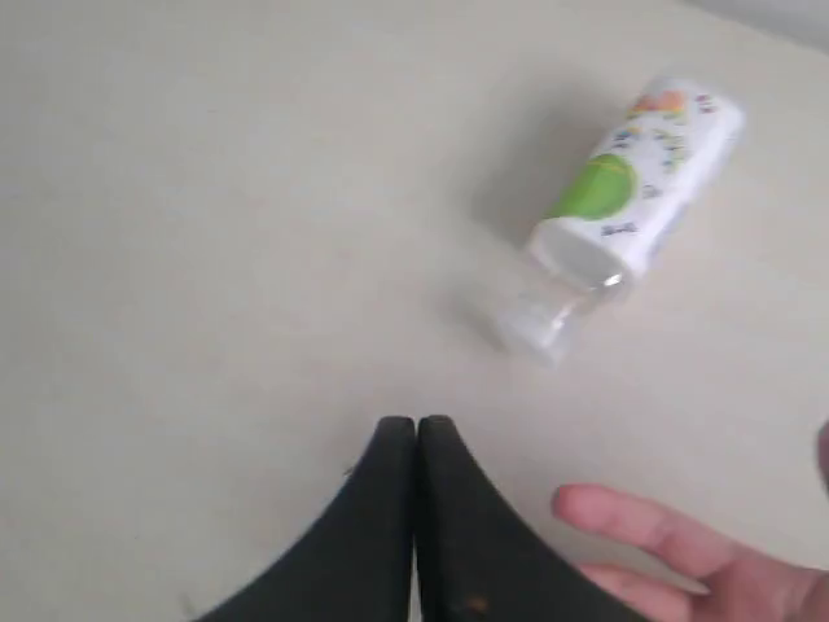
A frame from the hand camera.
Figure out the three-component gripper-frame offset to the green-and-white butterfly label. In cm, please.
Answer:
12.8 centimeters to the right, then 1.5 centimeters up, then 23.9 centimeters forward
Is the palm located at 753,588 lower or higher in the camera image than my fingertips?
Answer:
Lower
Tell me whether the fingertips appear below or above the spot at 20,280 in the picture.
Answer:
Below
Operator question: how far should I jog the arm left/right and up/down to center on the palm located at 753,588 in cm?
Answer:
11.9 centimeters to the right, then 10.5 centimeters down
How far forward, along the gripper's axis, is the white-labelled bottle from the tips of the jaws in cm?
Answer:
21.3 centimeters
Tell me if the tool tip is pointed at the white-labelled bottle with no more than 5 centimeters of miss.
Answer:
Nope
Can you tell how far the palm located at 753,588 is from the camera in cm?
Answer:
22.6 centimeters
